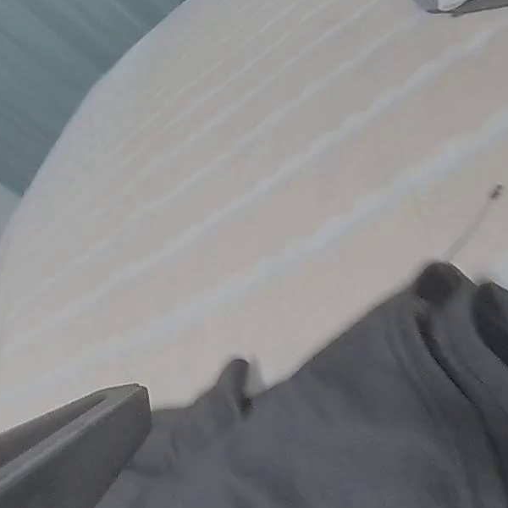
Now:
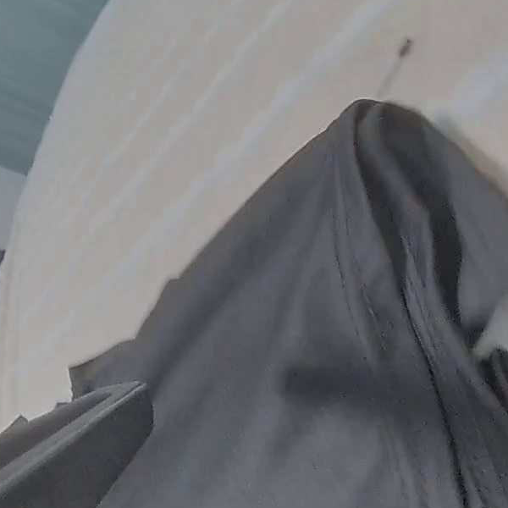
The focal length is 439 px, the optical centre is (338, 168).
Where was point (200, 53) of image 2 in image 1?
[262, 135]
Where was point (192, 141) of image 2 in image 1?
[254, 222]
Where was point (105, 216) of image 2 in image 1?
[134, 269]
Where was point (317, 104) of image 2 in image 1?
[404, 222]
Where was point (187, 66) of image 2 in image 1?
[246, 144]
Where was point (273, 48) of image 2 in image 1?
[354, 156]
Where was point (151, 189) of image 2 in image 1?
[200, 257]
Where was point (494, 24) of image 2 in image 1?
out of view
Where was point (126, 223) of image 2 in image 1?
[165, 284]
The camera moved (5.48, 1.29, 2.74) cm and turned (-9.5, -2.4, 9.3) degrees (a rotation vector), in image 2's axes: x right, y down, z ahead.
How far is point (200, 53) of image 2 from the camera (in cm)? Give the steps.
Same point in image 1: (262, 135)
Lens distortion: too large to triangulate
Depth by eye ≈ 34.6 cm
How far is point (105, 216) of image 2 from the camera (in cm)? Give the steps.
Same point in image 1: (134, 269)
Lens distortion: too large to triangulate
Depth by eye ≈ 37.9 cm
